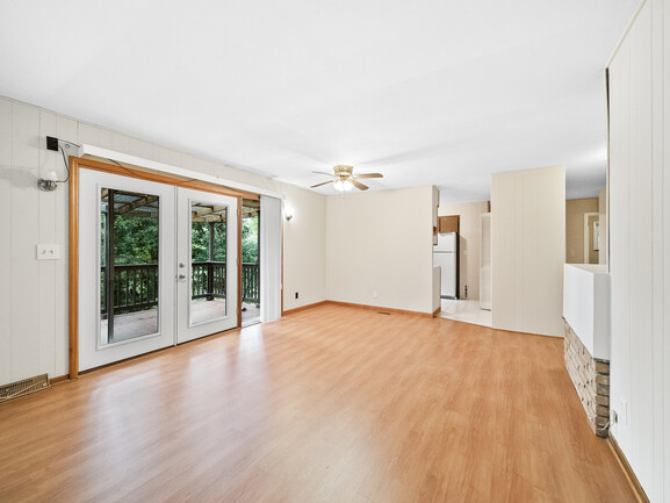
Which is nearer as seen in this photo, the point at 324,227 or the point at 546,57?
the point at 546,57

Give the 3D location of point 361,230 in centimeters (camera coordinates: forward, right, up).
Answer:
(615, 61, 47)

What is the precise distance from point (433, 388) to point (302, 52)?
2950mm

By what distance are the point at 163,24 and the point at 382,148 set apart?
2.46m

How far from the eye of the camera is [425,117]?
2.67 meters

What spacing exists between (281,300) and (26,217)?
3486mm

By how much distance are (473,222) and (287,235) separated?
5019mm

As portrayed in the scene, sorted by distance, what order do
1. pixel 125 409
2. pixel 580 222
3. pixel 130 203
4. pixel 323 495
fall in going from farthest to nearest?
pixel 580 222 > pixel 130 203 > pixel 125 409 > pixel 323 495

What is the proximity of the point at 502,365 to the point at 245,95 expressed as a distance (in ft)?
12.5

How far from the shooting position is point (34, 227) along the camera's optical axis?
8.55 feet

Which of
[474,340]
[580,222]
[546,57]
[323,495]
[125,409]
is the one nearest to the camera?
[323,495]

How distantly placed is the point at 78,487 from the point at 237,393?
1121 millimetres

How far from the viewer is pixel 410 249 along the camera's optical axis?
5.58 meters

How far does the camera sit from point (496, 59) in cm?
185

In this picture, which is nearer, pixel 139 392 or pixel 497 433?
pixel 497 433

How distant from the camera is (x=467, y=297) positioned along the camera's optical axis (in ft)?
24.1

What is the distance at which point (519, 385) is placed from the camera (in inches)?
104

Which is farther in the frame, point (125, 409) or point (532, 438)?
point (125, 409)

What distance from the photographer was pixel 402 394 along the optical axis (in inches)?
97.3

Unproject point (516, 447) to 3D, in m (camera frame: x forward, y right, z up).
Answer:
(1.77, 1.19, -1.29)

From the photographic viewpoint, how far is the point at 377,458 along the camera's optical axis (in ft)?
5.58

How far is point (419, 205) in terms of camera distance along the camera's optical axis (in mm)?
5461

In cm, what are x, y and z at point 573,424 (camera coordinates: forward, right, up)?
(202, 179, -129)
